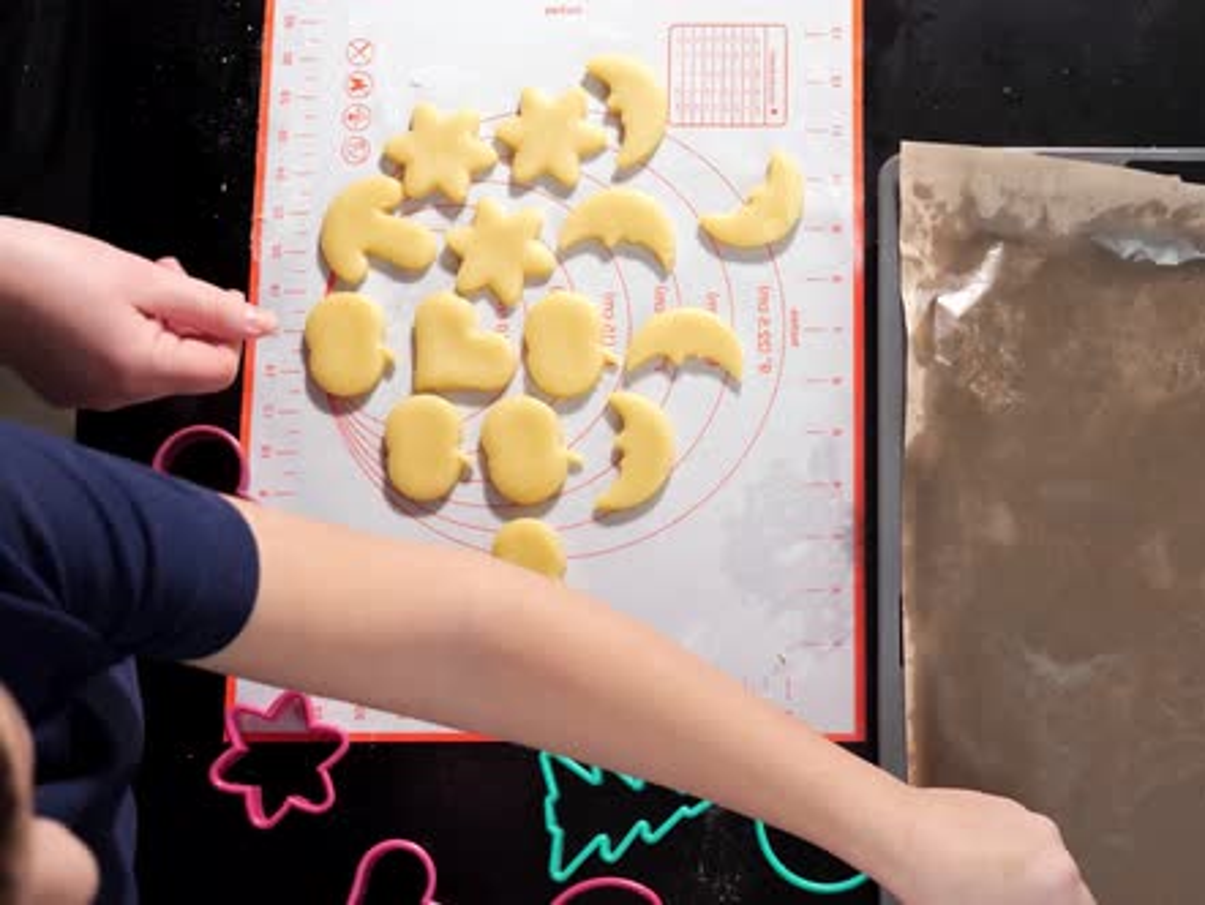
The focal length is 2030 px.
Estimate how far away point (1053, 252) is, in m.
1.044
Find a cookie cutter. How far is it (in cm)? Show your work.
Pixel: (246, 748)
Edge pixels: (227, 794), (317, 721)
Apparent span = √((317 - 227)² + (794 - 721)²) = 116 px
Actual span ≈ 6.0 cm
Depth = focal length · actual span / apparent span = 2030 · 6.0 / 116 = 105.0 cm
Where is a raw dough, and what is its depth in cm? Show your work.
Pixel: (639, 453)
Edge pixels: (631, 508), (644, 399)
Apparent span = √((644 - 631)² + (508 - 399)²) = 110 px
Actual span ≈ 5.8 cm
Depth = focal length · actual span / apparent span = 2030 · 5.8 / 110 = 107.0 cm
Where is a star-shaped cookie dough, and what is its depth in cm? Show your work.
Pixel: (440, 154)
Edge pixels: (391, 159), (489, 145)
Apparent span = √((489 - 391)² + (159 - 145)²) = 99 px
Actual span ≈ 5.3 cm
Depth = focal length · actual span / apparent span = 2030 · 5.3 / 99 = 108.7 cm
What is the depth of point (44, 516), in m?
0.733
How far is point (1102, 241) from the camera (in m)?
1.046
